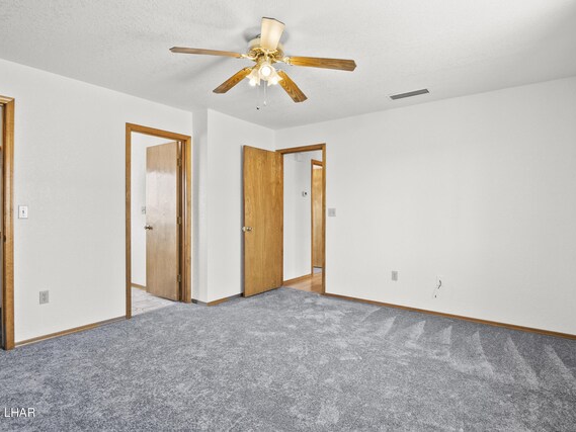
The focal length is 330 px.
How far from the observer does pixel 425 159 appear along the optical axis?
3.86 metres

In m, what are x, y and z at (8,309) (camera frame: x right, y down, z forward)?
(-2.35, 0.79, 2.77)

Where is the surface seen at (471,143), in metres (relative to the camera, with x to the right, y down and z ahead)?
(1.98, -0.79, 3.57)

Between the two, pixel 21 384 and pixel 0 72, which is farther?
pixel 0 72

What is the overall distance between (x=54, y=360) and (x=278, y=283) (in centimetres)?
302

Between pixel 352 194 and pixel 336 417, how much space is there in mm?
2960

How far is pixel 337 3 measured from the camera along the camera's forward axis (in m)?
2.00

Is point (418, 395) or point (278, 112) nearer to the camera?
point (418, 395)

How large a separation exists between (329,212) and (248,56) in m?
2.71

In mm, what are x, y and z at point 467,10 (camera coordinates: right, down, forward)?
(1122, -1286, 2064)

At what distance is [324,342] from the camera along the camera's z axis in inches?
117

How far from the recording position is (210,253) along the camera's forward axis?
13.6ft

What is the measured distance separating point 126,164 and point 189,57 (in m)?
1.52

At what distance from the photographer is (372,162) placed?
427cm

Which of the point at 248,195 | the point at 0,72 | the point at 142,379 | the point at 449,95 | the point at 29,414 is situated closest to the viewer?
the point at 29,414

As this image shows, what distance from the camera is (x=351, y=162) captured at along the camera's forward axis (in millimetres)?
4431

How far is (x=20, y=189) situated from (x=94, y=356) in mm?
1575

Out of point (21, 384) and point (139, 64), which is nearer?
point (21, 384)

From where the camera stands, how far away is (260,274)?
4.73m

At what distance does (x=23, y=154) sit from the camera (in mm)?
2876

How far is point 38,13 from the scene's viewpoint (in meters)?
2.10

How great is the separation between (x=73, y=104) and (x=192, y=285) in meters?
2.41

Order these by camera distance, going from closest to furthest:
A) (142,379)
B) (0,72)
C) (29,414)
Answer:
(29,414)
(142,379)
(0,72)
